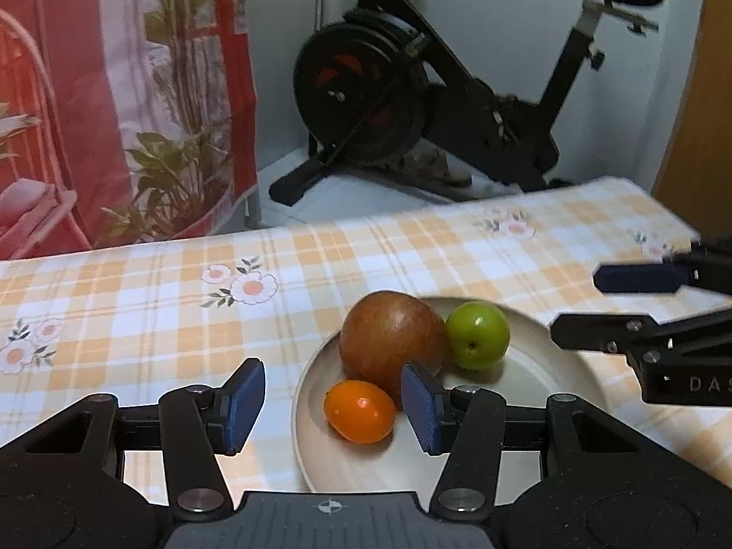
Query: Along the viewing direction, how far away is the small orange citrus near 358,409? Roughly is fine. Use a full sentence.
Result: Along the camera's viewing axis, the small orange citrus near 358,409 is 23 centimeters out.
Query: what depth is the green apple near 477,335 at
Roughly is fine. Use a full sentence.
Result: From the viewpoint of this photo, the green apple near 477,335 is 27 centimeters away.
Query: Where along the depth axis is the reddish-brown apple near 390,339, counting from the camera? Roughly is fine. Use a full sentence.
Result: In camera coordinates, the reddish-brown apple near 390,339 has a depth of 25 centimeters.
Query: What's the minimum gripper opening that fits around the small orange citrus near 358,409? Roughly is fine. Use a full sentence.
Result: From the image, the width of the small orange citrus near 358,409 is estimated at 4 centimeters.
